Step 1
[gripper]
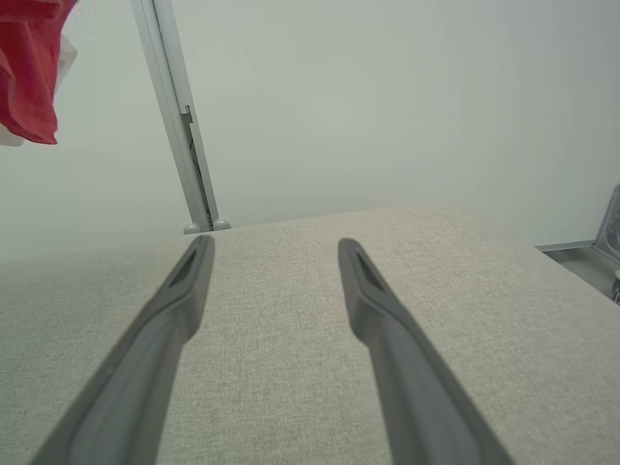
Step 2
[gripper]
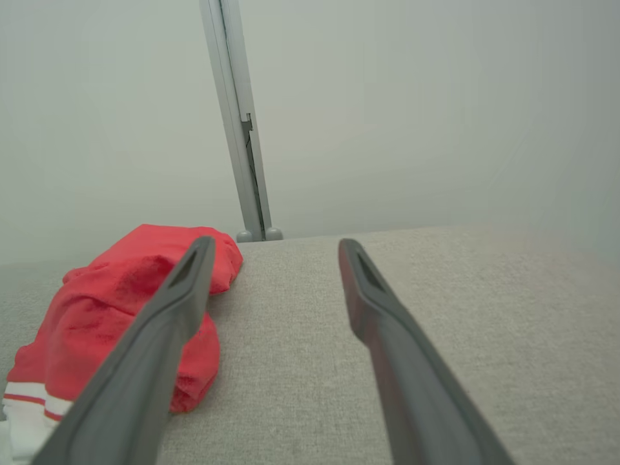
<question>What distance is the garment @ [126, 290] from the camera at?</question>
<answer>18.8 cm</answer>
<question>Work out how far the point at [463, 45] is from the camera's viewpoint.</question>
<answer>55.6 cm</answer>
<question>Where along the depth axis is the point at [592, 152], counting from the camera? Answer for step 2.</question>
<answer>63.6 cm</answer>
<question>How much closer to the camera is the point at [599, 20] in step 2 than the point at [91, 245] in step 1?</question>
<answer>16.1 cm</answer>
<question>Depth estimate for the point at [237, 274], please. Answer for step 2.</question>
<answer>35.4 cm</answer>
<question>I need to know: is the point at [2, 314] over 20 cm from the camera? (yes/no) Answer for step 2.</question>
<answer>yes</answer>
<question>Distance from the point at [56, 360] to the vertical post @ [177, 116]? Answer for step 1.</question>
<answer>50.3 cm</answer>
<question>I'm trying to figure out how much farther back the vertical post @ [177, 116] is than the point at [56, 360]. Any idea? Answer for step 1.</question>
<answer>37.0 cm</answer>
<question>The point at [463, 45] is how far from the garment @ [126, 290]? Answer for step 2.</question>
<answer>63.7 cm</answer>
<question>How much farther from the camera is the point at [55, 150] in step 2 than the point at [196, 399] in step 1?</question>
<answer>42.6 cm</answer>
